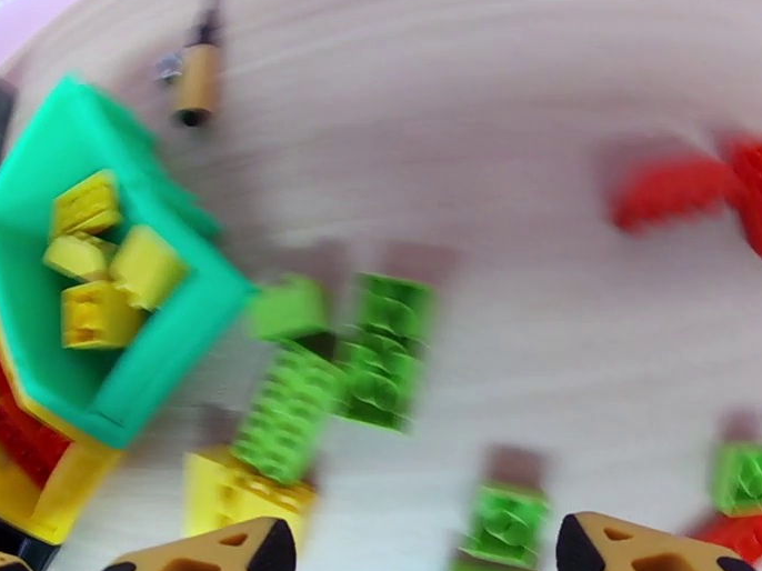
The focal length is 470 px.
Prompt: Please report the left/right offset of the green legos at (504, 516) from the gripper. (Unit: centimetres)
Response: Right by 3.5 cm.

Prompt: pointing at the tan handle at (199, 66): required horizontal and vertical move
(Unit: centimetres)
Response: Left by 13.6 cm and up by 11.1 cm.

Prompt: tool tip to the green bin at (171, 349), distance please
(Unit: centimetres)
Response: About 16.0 cm.

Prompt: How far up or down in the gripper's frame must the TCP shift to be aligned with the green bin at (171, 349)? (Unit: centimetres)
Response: Down by 2.1 cm.

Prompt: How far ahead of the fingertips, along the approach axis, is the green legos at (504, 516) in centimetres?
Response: About 6.6 cm.

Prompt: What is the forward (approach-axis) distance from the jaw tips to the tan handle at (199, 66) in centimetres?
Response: About 21.8 cm.

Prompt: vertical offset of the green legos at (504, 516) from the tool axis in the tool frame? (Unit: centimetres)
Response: Down by 7.9 cm.

